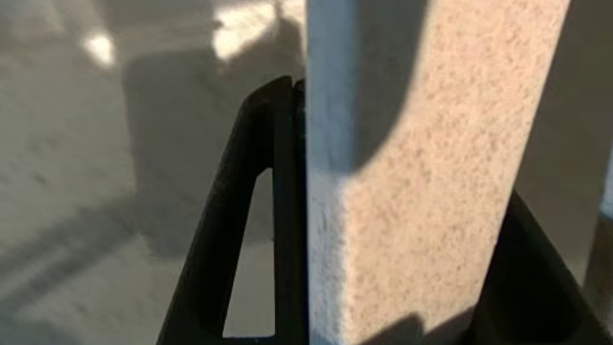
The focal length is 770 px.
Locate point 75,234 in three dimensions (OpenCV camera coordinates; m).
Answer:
(-0.057, 0.015, 0.187)

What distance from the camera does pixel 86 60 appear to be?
0.540 ft

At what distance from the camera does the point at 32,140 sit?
6.69 inches

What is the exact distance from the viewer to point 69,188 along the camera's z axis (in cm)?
17.9

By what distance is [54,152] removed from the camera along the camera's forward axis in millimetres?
173

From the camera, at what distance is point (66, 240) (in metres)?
0.187

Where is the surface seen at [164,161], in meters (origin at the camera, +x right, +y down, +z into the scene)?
(-0.034, -0.003, 0.185)

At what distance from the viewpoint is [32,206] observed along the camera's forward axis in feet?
0.586

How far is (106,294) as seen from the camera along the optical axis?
0.199 metres

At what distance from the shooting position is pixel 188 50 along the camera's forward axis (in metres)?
0.172

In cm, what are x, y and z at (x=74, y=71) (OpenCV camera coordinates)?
(-5.1, -2.2, 16.5)

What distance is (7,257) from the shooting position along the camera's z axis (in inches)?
7.20
